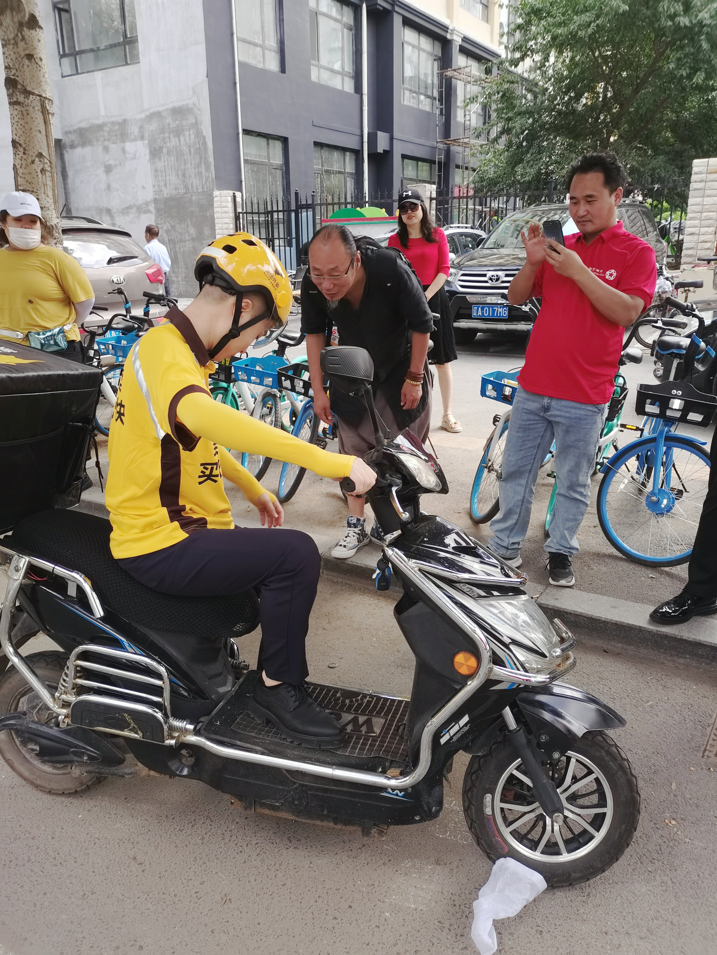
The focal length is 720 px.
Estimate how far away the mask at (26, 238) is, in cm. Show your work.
Edge pixels: (6, 234), (41, 237)
Actual span ≈ 15.0 cm
Span in pixels = sqrt((41 - 6)^2 + (237 - 234)^2) = 35 px
Depth = focal length * actual span / span in pixels = 720 * 15.0 / 35 = 308.6 cm
